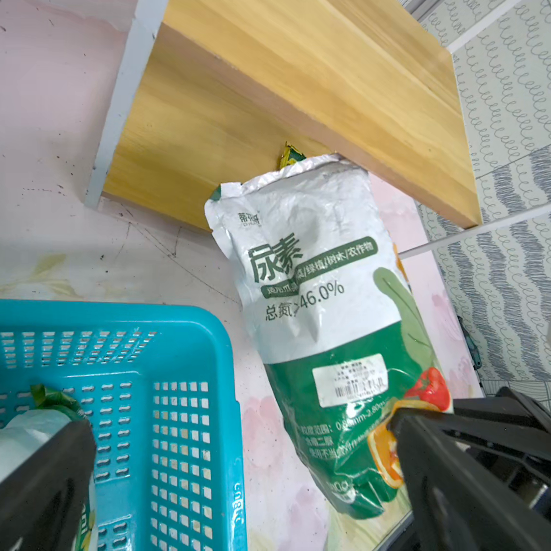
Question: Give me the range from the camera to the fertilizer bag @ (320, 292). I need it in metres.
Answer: 0.182 m.

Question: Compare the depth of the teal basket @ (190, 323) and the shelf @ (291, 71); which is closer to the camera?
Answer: The shelf.

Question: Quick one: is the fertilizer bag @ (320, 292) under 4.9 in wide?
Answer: Yes.

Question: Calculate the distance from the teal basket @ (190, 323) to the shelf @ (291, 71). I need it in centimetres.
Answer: 16.6 cm.

